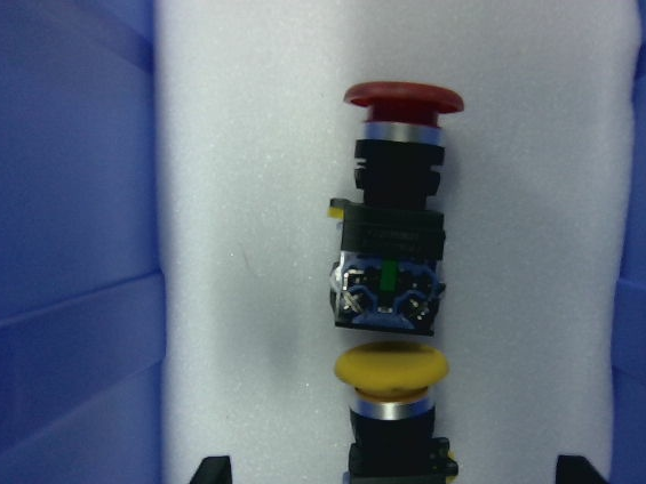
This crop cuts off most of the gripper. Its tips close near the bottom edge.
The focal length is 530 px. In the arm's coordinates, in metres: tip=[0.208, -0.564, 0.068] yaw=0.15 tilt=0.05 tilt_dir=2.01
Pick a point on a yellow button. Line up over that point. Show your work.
Yellow button: at (393, 368)
Spot straight below the gripper: (395, 444)
Gap right in the picture ≈ 0.000 m
Gap up in the picture ≈ 0.025 m
Picture right, in the arm's axes = (cos(yaw), sin(yaw)) = (cos(0.15), sin(0.15)) = (0.989, 0.149)
Picture up, in the arm's axes = (-sin(yaw), cos(yaw)) = (-0.149, 0.989)
Move = gap right × picture right + gap up × picture up = 0.000 × (0.989, 0.149) + 0.025 × (-0.149, 0.989) = (-0.004, 0.025) m
New position = tip + move = (0.208, -0.564) + (-0.004, 0.025) = (0.204, -0.539) m
Distance to move = √((-0.004)² + 0.025²) = 0.025 m
Already lined up (within 0.02 m)? 0.025 ≥ 0.02, so no
